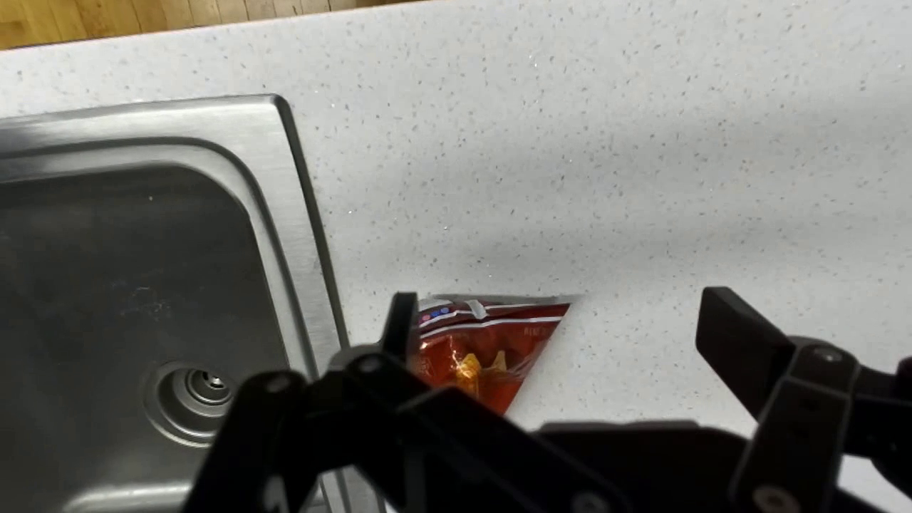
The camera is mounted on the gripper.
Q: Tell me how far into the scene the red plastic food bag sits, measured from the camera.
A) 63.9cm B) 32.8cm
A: B
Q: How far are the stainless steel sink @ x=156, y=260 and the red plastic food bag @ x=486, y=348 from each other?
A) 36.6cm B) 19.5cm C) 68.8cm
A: A
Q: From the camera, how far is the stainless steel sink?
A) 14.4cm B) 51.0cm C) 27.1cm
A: B
